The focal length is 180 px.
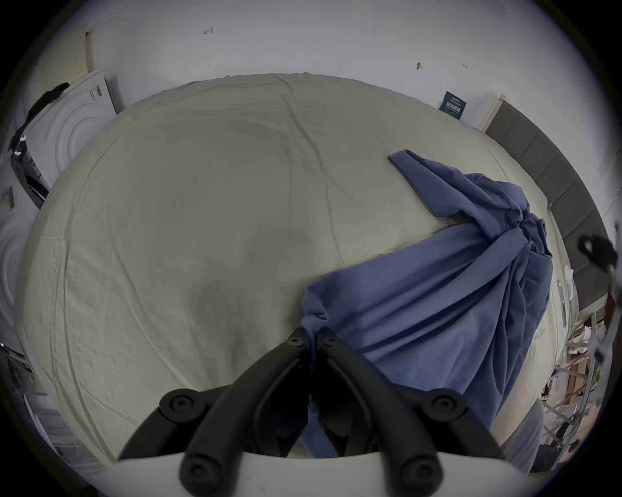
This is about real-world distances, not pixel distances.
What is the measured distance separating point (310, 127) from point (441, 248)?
23.4cm

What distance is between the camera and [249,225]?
144 mm

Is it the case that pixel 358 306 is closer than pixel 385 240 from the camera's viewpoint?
Yes

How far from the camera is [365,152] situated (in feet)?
0.703

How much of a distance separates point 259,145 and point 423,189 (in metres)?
0.206

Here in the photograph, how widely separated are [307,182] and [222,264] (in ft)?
0.356

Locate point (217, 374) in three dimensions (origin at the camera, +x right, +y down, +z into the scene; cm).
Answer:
(-6.1, 8.2, 9.2)

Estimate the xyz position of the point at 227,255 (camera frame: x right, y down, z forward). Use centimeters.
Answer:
(-6.4, 0.4, 13.1)

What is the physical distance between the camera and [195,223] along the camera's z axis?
141mm

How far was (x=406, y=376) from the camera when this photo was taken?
0.104 meters

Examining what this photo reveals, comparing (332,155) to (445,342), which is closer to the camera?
(445,342)

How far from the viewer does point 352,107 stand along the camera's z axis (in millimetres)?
307

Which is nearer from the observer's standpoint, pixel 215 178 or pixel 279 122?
pixel 215 178

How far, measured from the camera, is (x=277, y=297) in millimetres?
121

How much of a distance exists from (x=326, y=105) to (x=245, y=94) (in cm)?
19.8

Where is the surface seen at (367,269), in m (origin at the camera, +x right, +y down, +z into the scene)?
(0.042, 0.015, 0.131)

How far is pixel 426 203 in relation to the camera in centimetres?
18.4

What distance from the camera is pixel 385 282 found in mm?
131

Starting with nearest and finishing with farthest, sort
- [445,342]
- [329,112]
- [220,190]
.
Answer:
1. [445,342]
2. [220,190]
3. [329,112]

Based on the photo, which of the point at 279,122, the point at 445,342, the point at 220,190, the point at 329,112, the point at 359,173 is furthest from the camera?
the point at 329,112

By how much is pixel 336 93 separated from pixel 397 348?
540 mm

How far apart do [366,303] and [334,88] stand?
22.38 inches

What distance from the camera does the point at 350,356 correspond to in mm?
74
